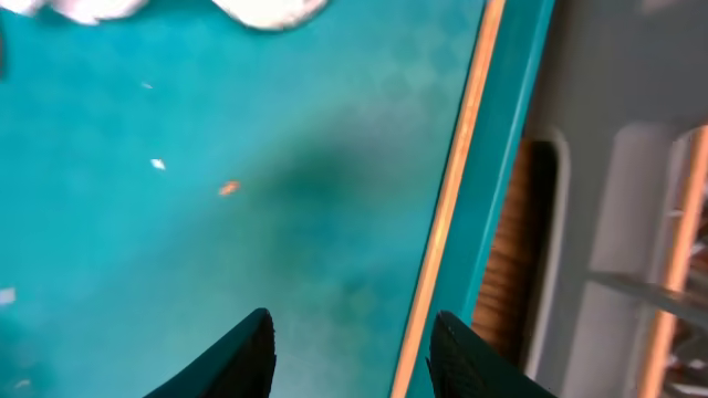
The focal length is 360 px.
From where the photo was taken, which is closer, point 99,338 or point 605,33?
point 605,33

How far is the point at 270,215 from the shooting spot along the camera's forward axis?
161mm

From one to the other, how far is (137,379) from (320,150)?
0.13 meters

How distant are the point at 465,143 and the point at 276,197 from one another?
0.290 ft

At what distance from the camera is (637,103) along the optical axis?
11.2 centimetres

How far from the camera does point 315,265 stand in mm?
164

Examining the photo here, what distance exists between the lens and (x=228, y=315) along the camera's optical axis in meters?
0.16

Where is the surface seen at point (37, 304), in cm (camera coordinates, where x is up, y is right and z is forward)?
(-4.7, -13.8, 15.7)

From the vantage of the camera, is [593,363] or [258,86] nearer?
[593,363]

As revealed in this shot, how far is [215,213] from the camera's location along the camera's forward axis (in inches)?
6.25

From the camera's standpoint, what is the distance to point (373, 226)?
16.5 centimetres

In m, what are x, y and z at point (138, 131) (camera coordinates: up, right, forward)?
(0.029, -0.092, 0.154)

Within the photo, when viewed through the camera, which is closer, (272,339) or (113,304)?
(272,339)

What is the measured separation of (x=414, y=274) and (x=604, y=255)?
0.08 metres

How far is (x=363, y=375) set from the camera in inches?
6.66

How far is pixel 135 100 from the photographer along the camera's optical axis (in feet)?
0.50

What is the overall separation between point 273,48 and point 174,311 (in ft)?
0.41

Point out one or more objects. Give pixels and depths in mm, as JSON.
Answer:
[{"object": "wooden chopstick", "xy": [448, 210], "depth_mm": 163}]
